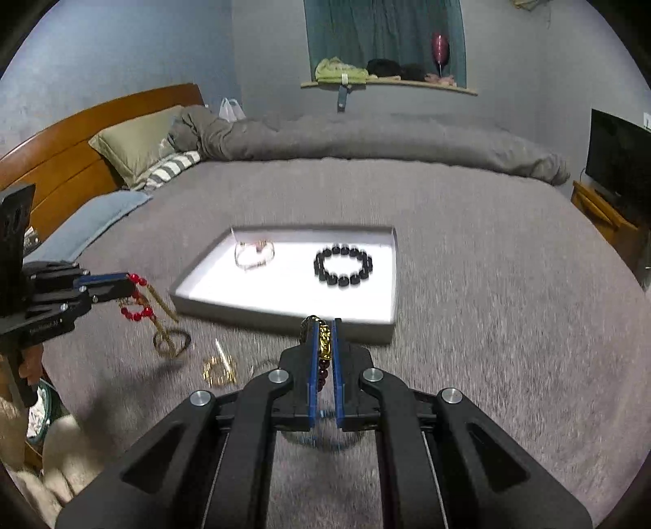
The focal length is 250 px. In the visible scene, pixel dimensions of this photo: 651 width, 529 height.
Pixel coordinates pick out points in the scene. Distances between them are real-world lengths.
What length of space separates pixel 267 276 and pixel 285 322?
4.72 inches

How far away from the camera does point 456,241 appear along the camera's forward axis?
37.8cm

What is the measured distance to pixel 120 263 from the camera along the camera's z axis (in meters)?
0.445

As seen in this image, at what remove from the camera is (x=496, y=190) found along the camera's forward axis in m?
0.542

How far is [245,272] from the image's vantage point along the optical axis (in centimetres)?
37.0

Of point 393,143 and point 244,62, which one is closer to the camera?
point 393,143

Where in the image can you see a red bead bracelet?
(136, 315)

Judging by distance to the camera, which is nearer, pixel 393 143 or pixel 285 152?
pixel 393 143

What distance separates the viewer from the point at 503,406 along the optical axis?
161 mm

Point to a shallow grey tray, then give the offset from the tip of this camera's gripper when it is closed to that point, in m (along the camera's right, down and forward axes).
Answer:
(285, 313), offset (-0.038, 0.011, 0.115)

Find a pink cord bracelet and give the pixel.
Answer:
[254,252]

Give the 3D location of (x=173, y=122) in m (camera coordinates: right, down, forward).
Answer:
(-0.816, -0.787, 1.023)

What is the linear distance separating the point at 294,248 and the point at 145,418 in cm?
33.3

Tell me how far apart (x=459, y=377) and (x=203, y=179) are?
0.982m

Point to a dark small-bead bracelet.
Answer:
(324,342)

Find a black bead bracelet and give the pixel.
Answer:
(343, 265)

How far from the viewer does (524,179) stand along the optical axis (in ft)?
1.996

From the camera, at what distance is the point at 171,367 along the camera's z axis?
23.4 centimetres

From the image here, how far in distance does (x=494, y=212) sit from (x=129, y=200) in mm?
1160

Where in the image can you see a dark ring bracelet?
(173, 344)

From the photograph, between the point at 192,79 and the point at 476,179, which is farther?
the point at 192,79

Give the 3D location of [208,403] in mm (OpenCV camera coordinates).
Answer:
(-34, 40, 60)

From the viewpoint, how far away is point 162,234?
0.526m
